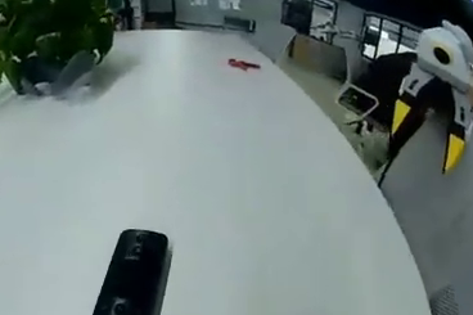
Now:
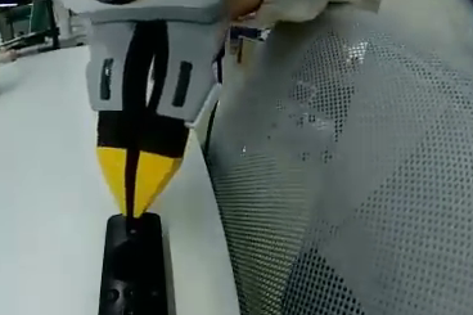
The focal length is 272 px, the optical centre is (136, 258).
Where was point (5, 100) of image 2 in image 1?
[145, 75]
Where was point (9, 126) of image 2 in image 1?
[188, 110]
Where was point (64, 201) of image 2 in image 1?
[322, 215]
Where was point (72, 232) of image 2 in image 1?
[343, 245]
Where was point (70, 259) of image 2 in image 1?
[353, 268]
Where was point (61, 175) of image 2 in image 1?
[301, 186]
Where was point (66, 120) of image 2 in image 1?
[253, 120]
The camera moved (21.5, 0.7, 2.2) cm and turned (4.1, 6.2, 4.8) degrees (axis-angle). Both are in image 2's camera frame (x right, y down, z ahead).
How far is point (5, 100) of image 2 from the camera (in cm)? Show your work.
Same point in image 1: (145, 75)
Lens distortion: too large to triangulate
Estimated depth ~ 46.4 cm
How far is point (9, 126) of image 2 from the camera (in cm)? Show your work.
Same point in image 1: (188, 110)
Lens distortion: too large to triangulate
Estimated depth ~ 34.9 cm
